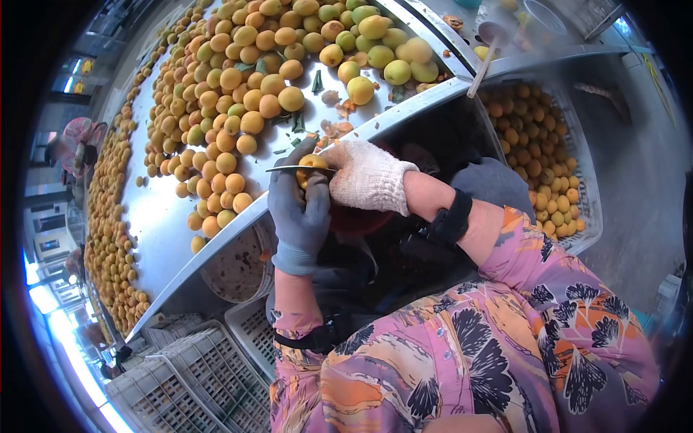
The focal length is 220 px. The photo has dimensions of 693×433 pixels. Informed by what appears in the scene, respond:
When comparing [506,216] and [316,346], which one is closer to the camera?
[506,216]

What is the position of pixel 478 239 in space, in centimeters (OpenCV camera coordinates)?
(12.0, 1.6, 20.8)

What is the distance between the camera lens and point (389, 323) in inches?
10.25

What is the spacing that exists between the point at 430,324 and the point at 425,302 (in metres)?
0.04

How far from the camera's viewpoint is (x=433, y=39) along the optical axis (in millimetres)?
247

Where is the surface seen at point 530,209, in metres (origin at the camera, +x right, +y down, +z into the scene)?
(0.229, -0.019, 0.239)

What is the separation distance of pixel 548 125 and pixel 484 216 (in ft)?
1.73

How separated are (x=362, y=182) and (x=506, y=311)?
0.19 metres

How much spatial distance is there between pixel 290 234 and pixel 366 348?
158 mm

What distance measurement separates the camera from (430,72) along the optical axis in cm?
27.7

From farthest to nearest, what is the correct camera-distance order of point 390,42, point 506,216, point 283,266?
point 390,42 → point 283,266 → point 506,216

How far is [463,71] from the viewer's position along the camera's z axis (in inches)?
9.86

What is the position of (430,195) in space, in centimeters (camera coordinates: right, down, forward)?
(6.6, -2.7, 20.7)

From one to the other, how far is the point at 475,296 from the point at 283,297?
0.23 metres

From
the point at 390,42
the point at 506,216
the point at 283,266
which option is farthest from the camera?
the point at 390,42

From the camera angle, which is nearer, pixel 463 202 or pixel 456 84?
pixel 463 202

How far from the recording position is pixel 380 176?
208mm

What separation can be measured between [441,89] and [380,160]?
0.533ft

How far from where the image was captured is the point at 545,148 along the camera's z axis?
44.2cm

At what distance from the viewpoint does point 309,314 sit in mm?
266

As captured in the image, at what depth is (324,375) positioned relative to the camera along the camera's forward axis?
0.21 metres

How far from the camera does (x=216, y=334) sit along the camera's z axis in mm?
553
